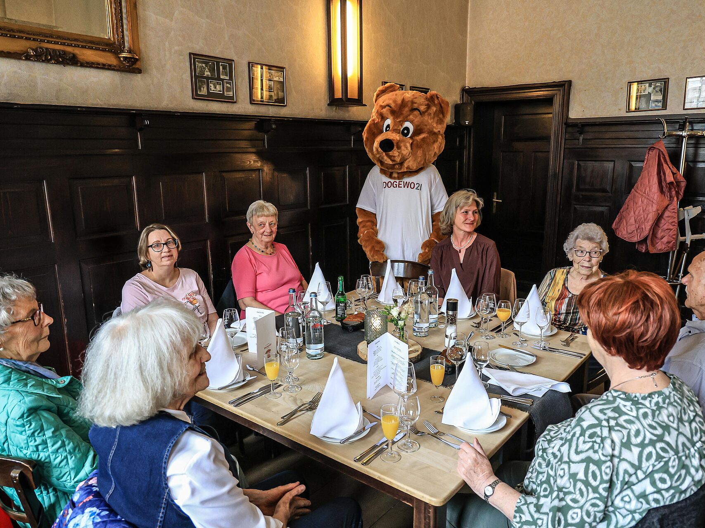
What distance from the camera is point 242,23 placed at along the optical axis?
3682mm

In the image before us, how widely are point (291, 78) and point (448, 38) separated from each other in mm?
2338

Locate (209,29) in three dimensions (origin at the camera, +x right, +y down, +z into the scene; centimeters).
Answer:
(-96, -158, 348)

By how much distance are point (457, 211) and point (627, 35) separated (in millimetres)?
3053

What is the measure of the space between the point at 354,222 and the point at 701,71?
11.0ft

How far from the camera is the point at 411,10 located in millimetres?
5090

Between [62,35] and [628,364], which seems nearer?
[628,364]

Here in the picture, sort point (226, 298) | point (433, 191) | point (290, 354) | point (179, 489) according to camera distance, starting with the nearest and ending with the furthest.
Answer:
point (179, 489), point (290, 354), point (226, 298), point (433, 191)

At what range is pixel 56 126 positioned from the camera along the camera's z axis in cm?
278

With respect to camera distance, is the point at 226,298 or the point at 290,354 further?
the point at 226,298

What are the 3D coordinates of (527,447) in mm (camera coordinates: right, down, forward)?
(738, 775, 2155)

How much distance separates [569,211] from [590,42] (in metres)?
1.69

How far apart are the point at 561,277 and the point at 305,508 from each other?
1.97 m

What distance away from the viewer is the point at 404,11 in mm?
5010

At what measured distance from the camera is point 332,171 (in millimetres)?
4493

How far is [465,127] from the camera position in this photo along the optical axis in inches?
231

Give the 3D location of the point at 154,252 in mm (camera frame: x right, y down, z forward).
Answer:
(-1058, -61, 2777)

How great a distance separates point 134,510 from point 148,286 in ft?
5.83

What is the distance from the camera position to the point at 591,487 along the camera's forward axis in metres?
1.17

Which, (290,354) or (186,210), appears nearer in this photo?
(290,354)

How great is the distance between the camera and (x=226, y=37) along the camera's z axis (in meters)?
3.60

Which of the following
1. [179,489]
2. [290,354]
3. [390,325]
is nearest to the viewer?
[179,489]

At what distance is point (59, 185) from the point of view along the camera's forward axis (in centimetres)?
283
